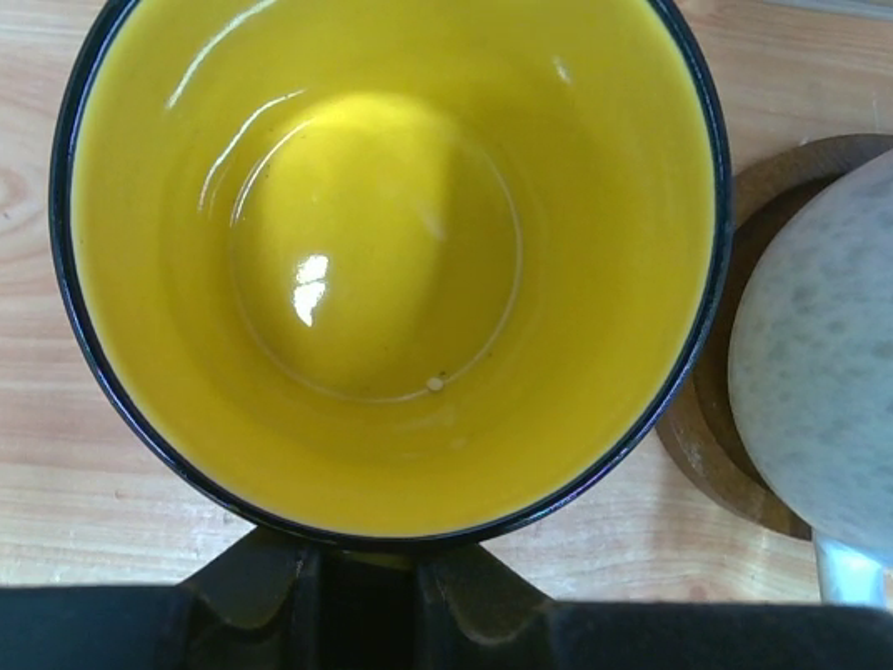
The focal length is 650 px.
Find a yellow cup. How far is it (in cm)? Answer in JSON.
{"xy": [390, 250], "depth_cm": 14.7}
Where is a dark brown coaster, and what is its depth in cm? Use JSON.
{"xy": [775, 187], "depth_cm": 17.0}
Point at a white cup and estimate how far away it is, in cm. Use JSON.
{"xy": [813, 345], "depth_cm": 12.3}
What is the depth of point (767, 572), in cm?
18.9
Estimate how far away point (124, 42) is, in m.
0.084
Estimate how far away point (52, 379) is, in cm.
17.9
